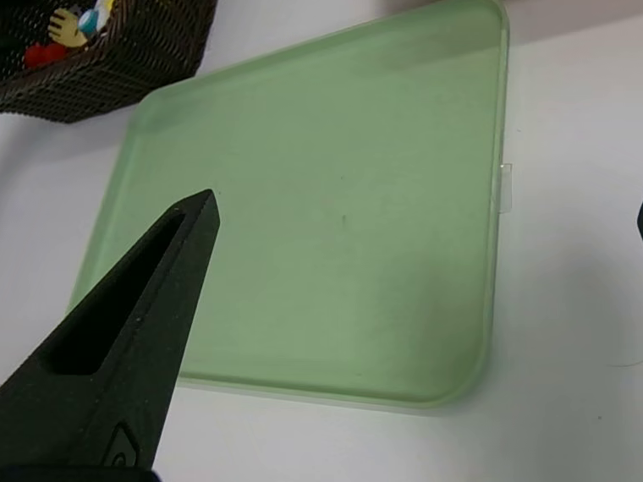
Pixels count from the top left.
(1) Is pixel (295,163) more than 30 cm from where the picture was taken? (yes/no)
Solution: yes
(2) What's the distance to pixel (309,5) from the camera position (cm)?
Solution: Looks like 48.9 cm.
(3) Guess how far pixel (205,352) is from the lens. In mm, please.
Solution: It's about 391 mm away.
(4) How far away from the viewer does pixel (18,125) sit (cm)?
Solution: 76.8 cm, roughly.
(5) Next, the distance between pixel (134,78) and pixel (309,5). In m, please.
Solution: I'd say 0.174 m.
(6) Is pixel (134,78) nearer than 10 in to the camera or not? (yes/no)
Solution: no
